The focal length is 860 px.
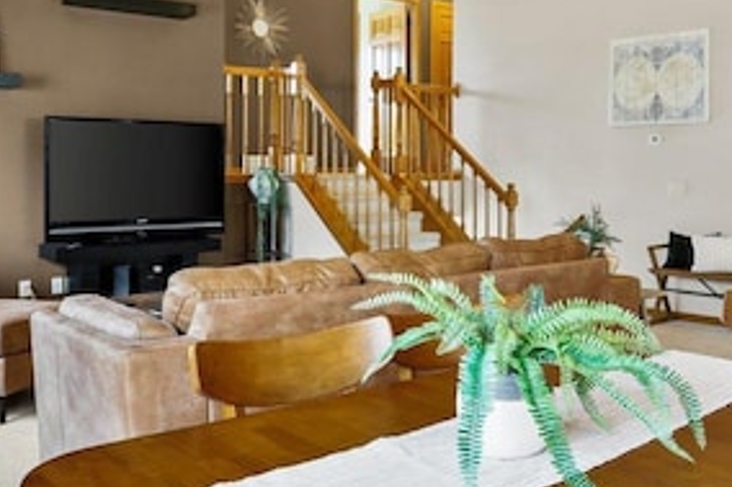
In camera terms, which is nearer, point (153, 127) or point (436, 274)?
point (436, 274)

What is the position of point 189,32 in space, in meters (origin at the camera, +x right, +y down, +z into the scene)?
(-1.40, -1.73, 7.14)

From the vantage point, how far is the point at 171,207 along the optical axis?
6866 mm

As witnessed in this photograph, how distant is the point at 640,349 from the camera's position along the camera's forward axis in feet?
4.78

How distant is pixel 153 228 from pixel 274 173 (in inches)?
40.2

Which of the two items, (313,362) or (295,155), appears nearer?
(313,362)

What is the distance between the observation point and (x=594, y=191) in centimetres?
740

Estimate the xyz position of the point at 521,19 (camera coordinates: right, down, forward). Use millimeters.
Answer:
(1488, -2142, 7901)

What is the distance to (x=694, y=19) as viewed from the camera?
6491 millimetres

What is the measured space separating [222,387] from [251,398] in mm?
67

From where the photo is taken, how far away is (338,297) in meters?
3.15

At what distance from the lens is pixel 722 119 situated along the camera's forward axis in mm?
6380

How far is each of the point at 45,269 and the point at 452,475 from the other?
5753 millimetres

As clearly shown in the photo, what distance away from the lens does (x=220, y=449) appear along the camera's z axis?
1594 millimetres

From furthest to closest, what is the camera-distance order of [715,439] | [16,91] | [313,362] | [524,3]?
[524,3], [16,91], [313,362], [715,439]

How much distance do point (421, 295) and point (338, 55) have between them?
760 cm

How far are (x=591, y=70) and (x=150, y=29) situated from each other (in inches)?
145

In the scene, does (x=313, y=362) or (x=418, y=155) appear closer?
(x=313, y=362)

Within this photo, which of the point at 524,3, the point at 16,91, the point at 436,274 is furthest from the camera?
the point at 524,3

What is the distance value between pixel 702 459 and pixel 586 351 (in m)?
0.30

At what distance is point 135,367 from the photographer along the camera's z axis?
281cm

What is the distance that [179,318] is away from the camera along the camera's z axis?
3025mm

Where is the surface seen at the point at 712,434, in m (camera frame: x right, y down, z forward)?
(0.65, 0.36, 1.55)
